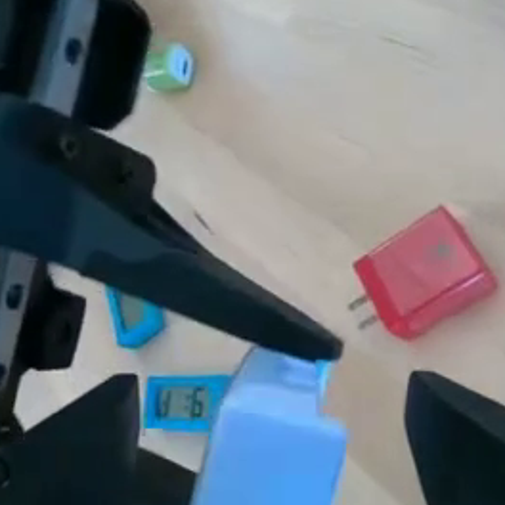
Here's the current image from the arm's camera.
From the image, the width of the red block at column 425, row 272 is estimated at 5.5 centimeters.
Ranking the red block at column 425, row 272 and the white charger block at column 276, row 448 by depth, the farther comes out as the red block.
